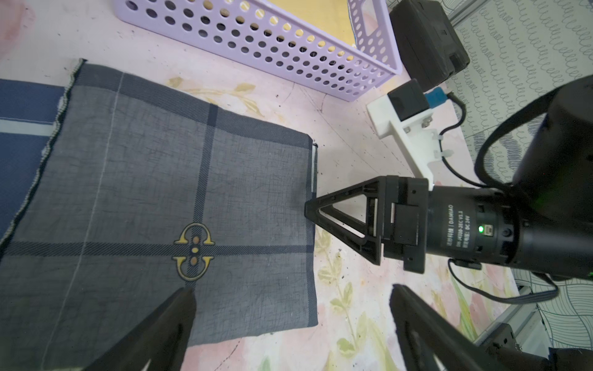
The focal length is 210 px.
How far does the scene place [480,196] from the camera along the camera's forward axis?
16.5cm

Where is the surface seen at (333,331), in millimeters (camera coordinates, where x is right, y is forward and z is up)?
(42, 221, -150)

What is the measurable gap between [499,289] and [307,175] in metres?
0.49

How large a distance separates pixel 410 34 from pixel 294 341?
567 millimetres

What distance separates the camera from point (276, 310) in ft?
0.64

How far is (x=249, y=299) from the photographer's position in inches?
7.29

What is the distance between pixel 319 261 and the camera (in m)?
0.23

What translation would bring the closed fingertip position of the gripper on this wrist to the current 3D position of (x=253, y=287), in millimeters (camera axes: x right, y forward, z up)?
(-36, 93, -40)

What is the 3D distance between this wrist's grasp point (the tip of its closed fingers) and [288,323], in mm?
129

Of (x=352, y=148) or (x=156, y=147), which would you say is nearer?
(x=156, y=147)

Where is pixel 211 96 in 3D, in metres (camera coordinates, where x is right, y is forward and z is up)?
(-0.088, 0.222, 0.085)

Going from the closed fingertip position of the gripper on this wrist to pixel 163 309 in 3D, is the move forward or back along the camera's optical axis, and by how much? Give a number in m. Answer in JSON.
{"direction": "back", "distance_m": 0.018}

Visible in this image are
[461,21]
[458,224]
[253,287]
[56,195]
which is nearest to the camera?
[56,195]

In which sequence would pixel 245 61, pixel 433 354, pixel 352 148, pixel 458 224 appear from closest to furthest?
pixel 433 354 < pixel 458 224 < pixel 245 61 < pixel 352 148

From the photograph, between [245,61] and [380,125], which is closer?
[380,125]

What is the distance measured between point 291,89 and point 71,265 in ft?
0.87

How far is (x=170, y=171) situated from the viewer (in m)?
0.18

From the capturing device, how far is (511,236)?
0.15 metres

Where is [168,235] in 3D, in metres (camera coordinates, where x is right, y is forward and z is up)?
(-0.100, 0.165, -0.040)

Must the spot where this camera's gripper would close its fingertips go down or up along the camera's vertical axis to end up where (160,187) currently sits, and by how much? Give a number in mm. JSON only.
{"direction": "up", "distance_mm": 46}

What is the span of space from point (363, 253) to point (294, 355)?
0.11 meters

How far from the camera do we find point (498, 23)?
1.784ft

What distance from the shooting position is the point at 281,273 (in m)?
0.20

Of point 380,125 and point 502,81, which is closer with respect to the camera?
point 380,125

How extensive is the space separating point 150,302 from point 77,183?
92 mm

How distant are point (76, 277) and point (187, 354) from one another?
9.1cm

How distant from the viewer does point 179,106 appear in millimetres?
186
